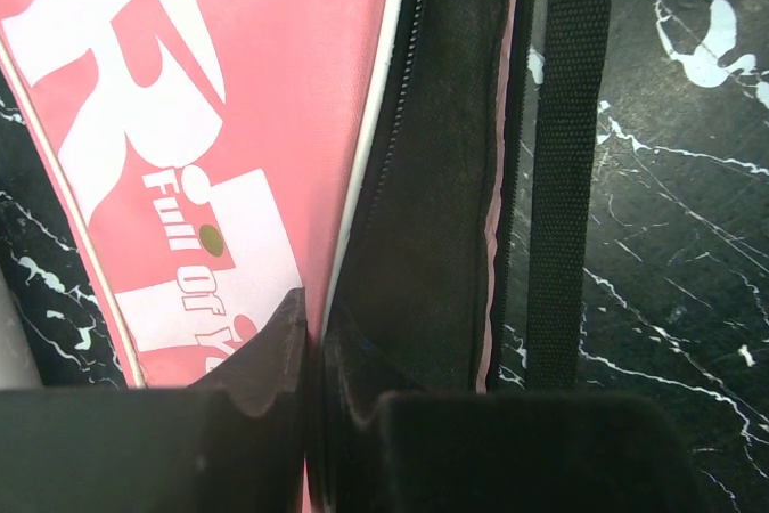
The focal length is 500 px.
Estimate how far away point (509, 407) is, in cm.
3.2
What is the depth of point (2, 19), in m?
0.176
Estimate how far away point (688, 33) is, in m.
0.154
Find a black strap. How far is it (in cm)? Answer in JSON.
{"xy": [578, 0], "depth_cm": 15.8}
